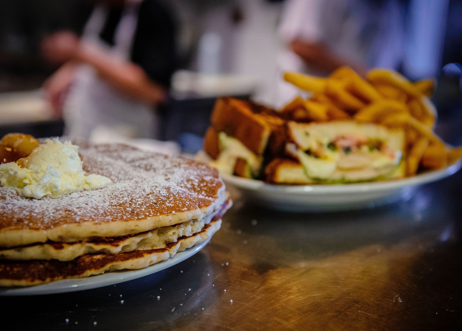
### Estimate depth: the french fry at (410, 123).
Roughly 52.3 cm.

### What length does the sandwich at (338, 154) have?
Maybe 12.1 cm.

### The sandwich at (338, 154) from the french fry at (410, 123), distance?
Straight line: 8.3 cm.

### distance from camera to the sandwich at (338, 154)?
That's 49.4 cm.

